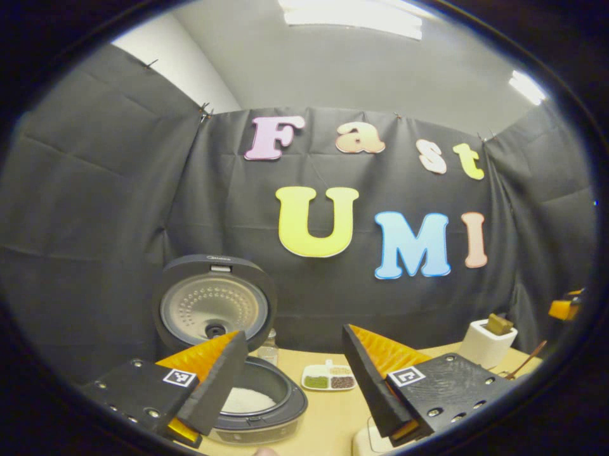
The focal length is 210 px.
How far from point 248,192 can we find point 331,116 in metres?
0.705

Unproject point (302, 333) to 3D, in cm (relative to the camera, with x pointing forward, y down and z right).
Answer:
(74.3, 50.1, -0.2)

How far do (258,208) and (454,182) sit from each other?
100.0 cm

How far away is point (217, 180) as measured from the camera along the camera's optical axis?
921 millimetres

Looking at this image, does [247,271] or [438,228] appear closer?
[247,271]

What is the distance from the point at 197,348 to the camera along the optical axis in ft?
0.335

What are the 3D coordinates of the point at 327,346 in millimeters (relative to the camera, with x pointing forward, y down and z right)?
(727, 573, 103)

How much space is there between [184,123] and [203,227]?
77.2cm

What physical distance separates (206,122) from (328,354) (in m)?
1.619

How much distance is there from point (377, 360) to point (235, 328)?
366mm

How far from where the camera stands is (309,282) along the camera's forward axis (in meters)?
0.793

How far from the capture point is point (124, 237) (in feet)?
1.855

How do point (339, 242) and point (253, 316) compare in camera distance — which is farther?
point (339, 242)

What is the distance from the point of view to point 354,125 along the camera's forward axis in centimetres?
97.4

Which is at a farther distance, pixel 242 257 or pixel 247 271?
pixel 242 257

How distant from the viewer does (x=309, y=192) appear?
2.931ft

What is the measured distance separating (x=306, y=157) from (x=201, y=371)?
40.10 inches

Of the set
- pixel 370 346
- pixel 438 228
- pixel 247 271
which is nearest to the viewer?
pixel 370 346

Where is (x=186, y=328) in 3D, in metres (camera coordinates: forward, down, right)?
(0.308, 0.229, -0.233)

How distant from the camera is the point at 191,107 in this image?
0.952 metres

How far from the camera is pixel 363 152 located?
3.060 feet

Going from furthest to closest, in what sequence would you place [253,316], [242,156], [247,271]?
[242,156] → [253,316] → [247,271]

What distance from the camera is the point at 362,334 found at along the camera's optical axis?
13.0 centimetres
